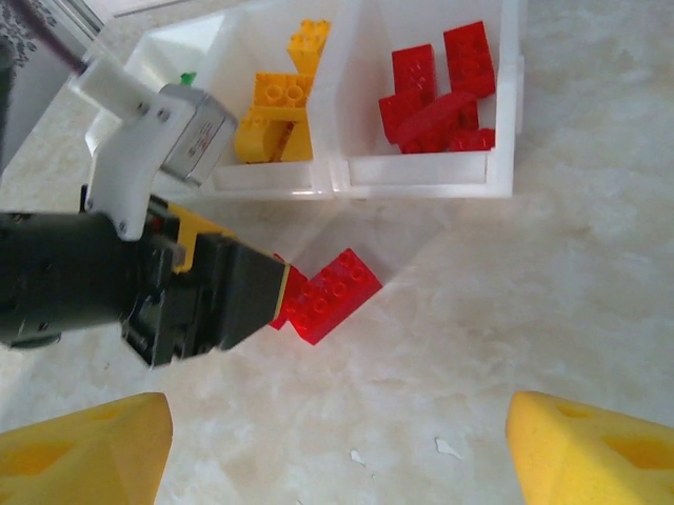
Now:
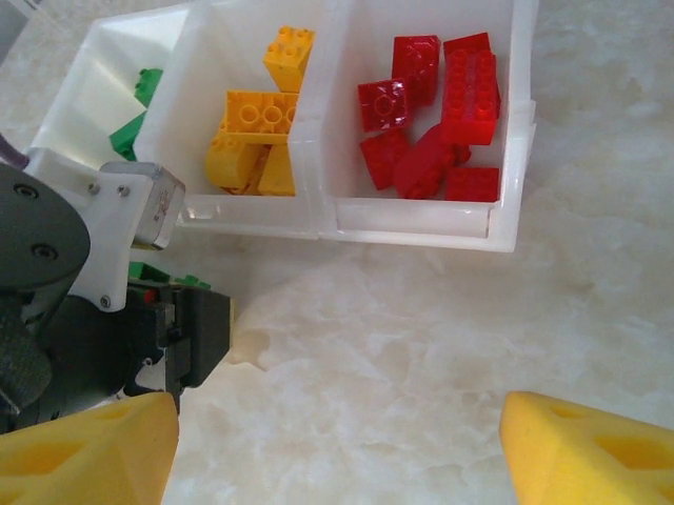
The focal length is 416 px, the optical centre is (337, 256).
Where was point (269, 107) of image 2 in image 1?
[291, 87]
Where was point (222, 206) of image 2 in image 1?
[249, 174]
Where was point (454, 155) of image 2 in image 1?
[457, 121]
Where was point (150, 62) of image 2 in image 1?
[188, 67]
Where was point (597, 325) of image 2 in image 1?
[595, 262]
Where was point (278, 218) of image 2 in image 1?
[298, 180]
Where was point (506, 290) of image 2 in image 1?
[507, 238]
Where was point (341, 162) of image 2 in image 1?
[354, 129]
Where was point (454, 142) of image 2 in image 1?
[457, 108]
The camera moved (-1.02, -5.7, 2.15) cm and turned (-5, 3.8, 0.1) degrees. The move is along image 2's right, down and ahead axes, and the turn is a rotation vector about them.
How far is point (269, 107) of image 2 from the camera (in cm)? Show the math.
Same point in image 1: (291, 87)
Lens distortion: small
Corrected for the turn = (291, 87) rotated by (5, -3.8, -0.1) degrees = (260, 41)
Shift in y = 41 - 107 = -66 px
Pixels from centre = 41 - 256 = -215 px
Depth = (focal length * move down - pixels from centre * move ahead) / shift = (416 * (-5.7) - (-215) * 2.15) / (-66) = (-2371.2 - (-462.25)) / (-66) = -1908.95 / (-66) = 28.9 cm
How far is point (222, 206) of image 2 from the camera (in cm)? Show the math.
Same point in image 1: (249, 174)
Lens distortion: small
Corrected for the turn = (249, 174) rotated by (5, -3.8, -0.1) degrees = (217, 134)
Shift in y = 134 - 206 = -72 px
Pixels from centre = 134 - 256 = -122 px
Depth = (focal length * move down - pixels from centre * move ahead) / shift = (416 * (-5.7) - (-122) * 2.15) / (-72) = (-2371.2 - (-262.3)) / (-72) = -2108.9 / (-72) = 29.3 cm
